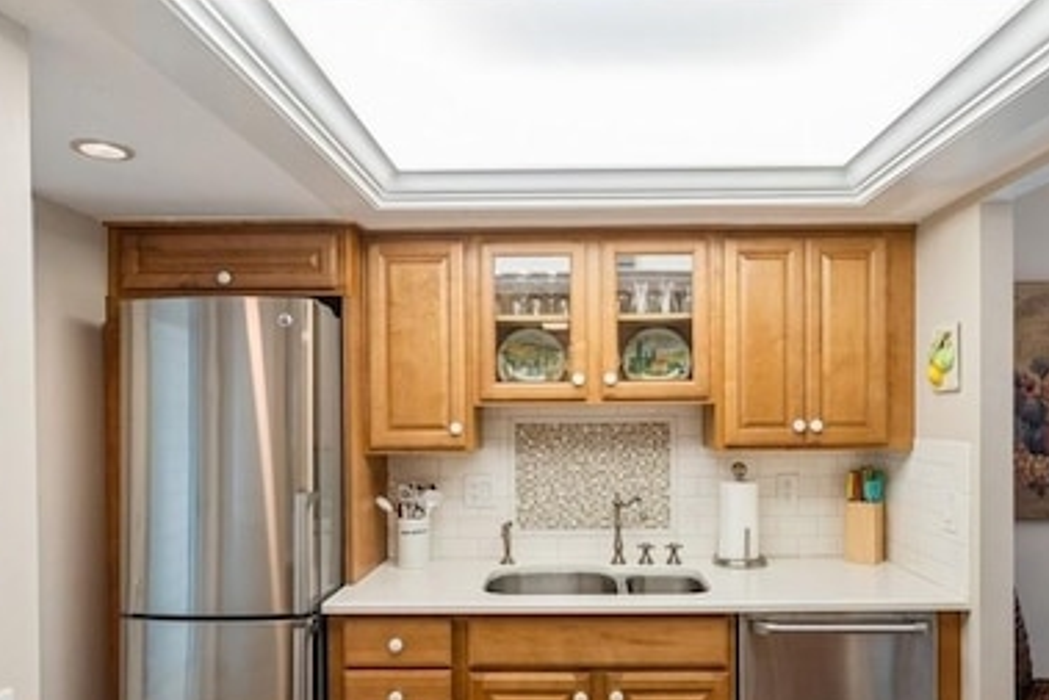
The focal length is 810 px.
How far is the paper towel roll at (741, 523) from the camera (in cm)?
302.1
